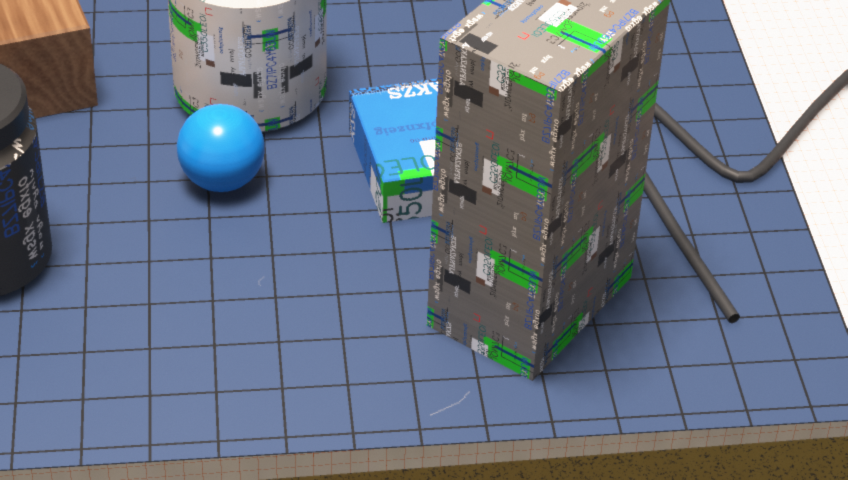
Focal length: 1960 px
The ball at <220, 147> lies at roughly 94 cm from the camera.
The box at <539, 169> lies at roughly 80 cm from the camera.
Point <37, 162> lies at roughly 88 cm from the camera.
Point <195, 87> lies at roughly 98 cm from the camera.
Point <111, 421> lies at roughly 85 cm from the camera.
